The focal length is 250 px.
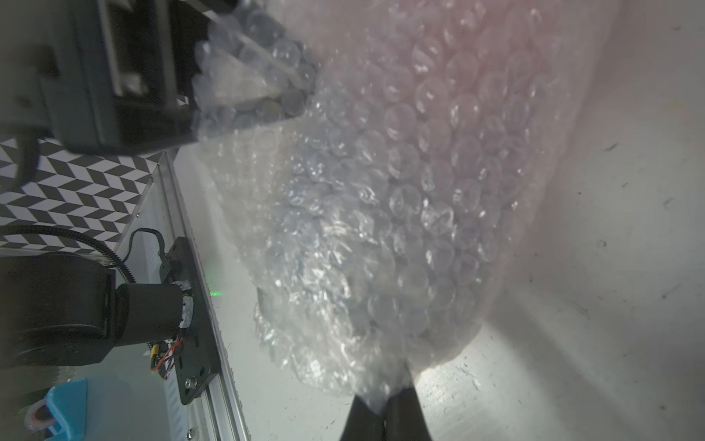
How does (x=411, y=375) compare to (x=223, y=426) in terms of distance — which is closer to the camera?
(x=411, y=375)

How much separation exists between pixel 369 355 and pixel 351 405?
0.013 meters

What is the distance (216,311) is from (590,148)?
33.5 centimetres

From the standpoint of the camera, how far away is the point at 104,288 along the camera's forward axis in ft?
0.833

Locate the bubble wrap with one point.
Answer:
[362,236]

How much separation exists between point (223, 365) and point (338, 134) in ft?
0.906

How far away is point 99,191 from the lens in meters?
0.443

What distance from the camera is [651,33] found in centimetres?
11.8

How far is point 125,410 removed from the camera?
346 millimetres

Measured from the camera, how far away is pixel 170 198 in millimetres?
380

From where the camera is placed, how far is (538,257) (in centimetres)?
12.8

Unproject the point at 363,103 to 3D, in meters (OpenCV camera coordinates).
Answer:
(0.000, -0.032, 0.069)

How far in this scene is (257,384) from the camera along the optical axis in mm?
222

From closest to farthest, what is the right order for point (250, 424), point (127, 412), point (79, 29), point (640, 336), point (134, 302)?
point (79, 29) < point (640, 336) < point (250, 424) < point (134, 302) < point (127, 412)

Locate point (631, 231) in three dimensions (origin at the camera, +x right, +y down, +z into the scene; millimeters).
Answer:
(122, 2, 112)

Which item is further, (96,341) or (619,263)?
(96,341)

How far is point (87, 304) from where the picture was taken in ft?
0.766

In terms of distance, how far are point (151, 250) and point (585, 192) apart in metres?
0.530
